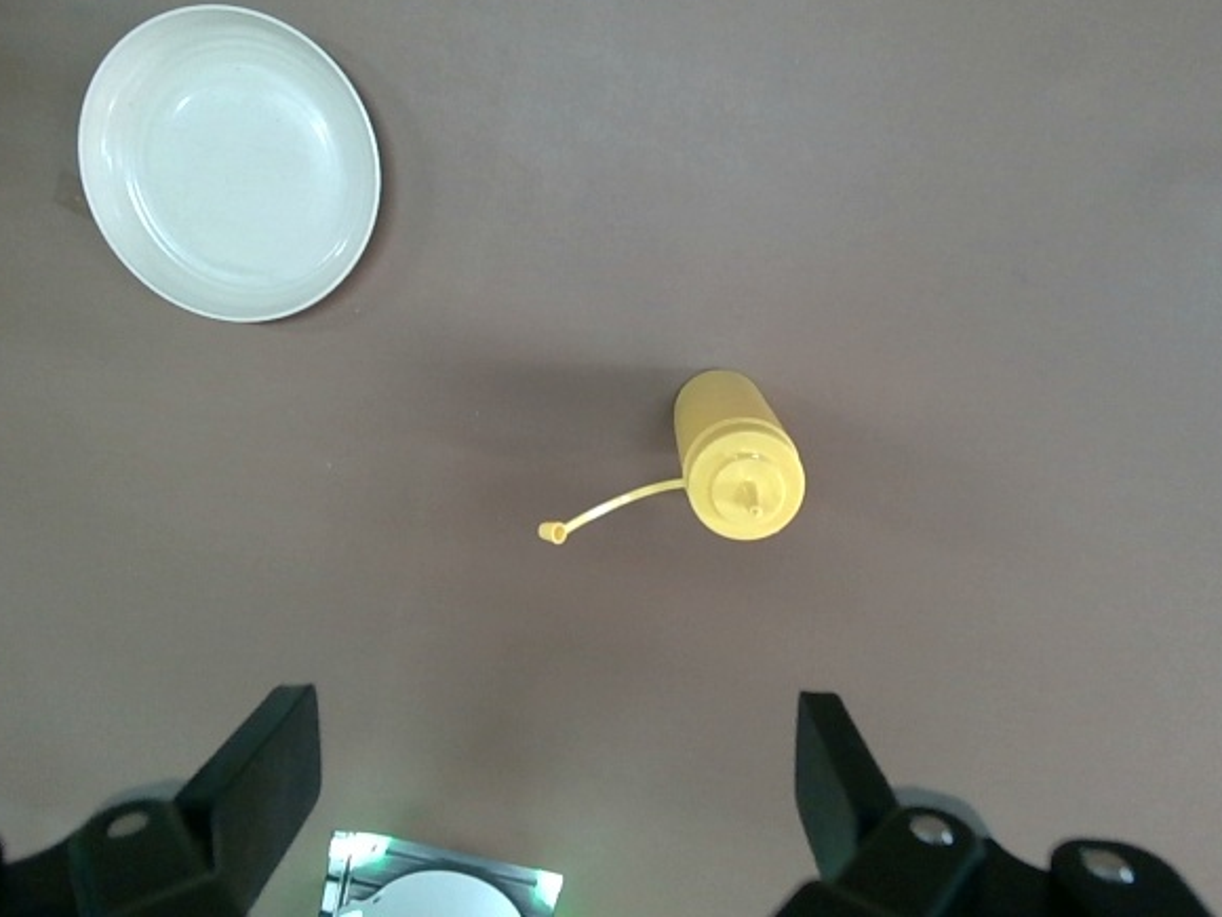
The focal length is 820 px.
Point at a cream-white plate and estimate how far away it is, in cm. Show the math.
Pixel: (230, 163)
Endpoints: (114, 47), (345, 279)
Span in pixels = √((345 - 114)² + (279 - 47)²) = 327 px
True span ≈ 20.2 cm
Distance from the camera = focal length · true span / span in pixels = 820 · 20.2 / 327 = 50.7 cm
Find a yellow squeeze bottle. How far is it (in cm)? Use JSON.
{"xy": [738, 458], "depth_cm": 42.2}
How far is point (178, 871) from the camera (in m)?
0.098
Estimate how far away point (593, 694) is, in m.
0.648
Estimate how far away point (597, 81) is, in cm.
53.6
